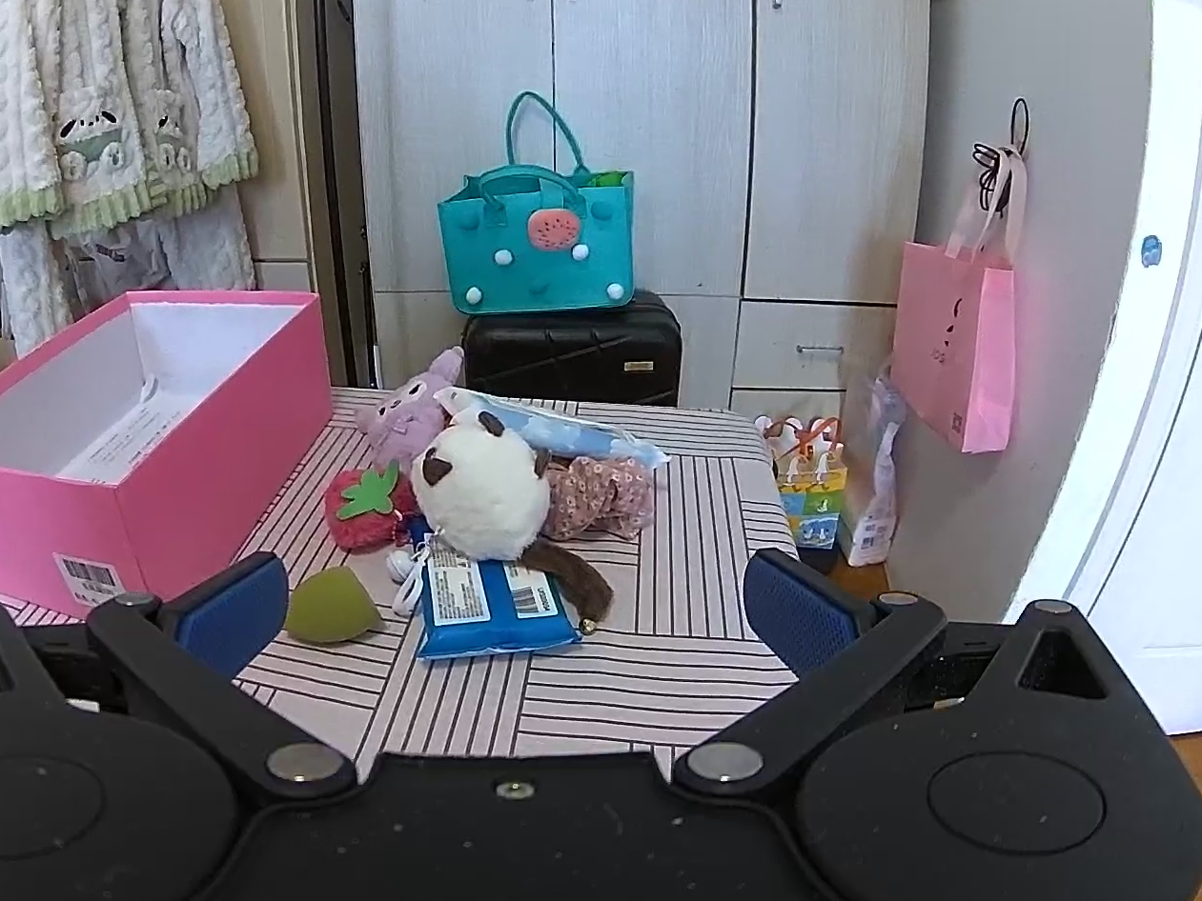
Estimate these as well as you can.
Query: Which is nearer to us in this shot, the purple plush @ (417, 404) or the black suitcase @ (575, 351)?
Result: The purple plush
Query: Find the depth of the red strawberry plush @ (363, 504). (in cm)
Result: 43 centimeters
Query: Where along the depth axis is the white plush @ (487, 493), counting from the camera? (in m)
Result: 0.39 meters
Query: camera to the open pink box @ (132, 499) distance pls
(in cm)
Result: 32 centimeters
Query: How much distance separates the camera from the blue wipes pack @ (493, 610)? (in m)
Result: 0.37 meters
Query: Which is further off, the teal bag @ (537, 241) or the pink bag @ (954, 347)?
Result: The teal bag
